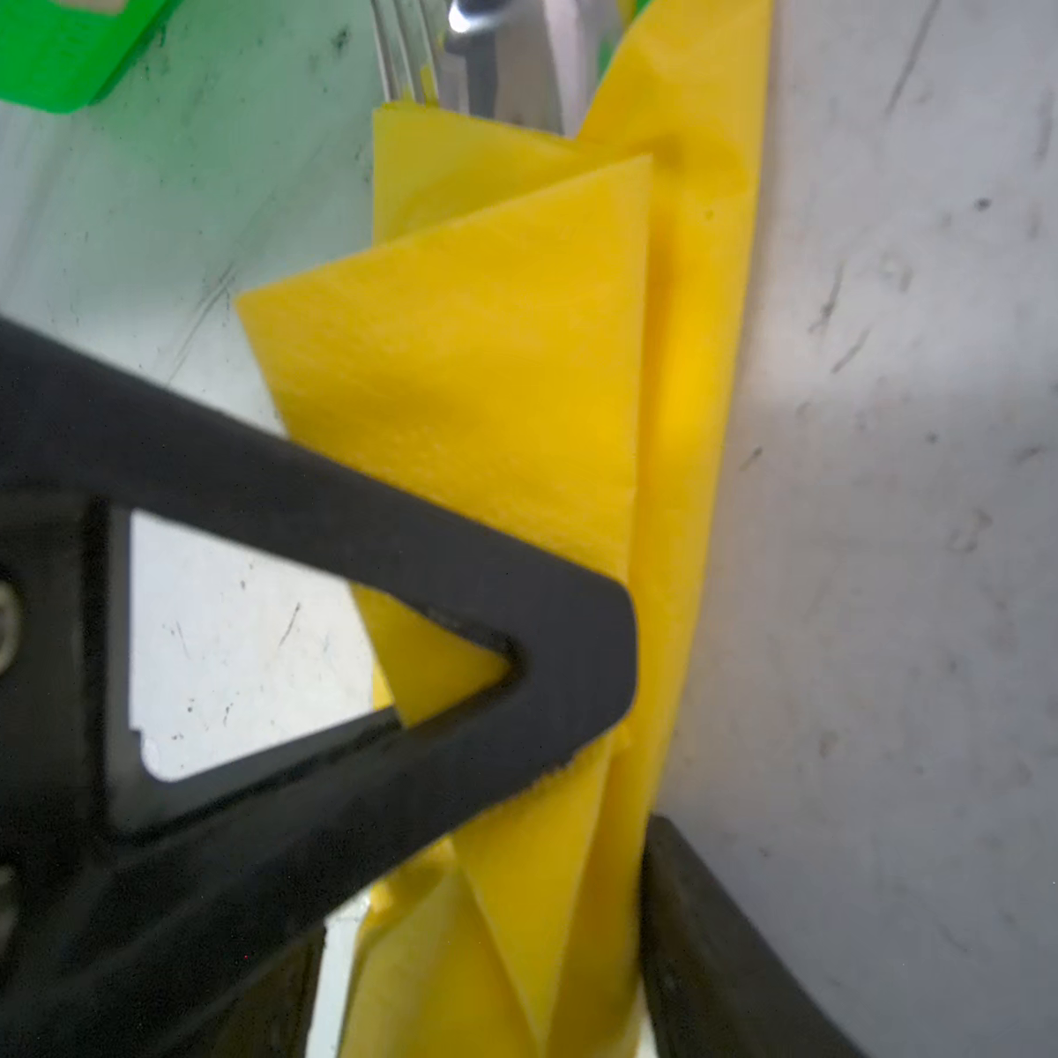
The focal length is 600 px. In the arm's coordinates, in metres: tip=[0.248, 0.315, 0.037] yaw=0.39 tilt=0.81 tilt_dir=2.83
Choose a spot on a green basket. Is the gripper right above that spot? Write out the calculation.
Green basket: at (52, 56)
Going straight down, the gripper lands at: (537, 802)
Offset right in the picture ≈ -0.160 m
Offset up in the picture ≈ 0.189 m
Picture right, in the arm's axes = (cos(yaw), sin(yaw)) = (cos(0.39), sin(0.39)) = (0.925, 0.380)
Picture up, in the arm's axes = (-sin(yaw), cos(yaw)) = (-0.380, 0.925)
Move = offset right · picture right + offset up · picture up = -0.160 · (0.925, 0.380) + 0.189 · (-0.380, 0.925) = (-0.220, 0.114) m
Goal = tip + move = (0.248, 0.315) + (-0.220, 0.114) = (0.028, 0.429) m
Distance to move = √((-0.220)² + 0.114²) = 0.248 m
Lined up (within 0.02 m)? 0.248 ≥ 0.02, so no
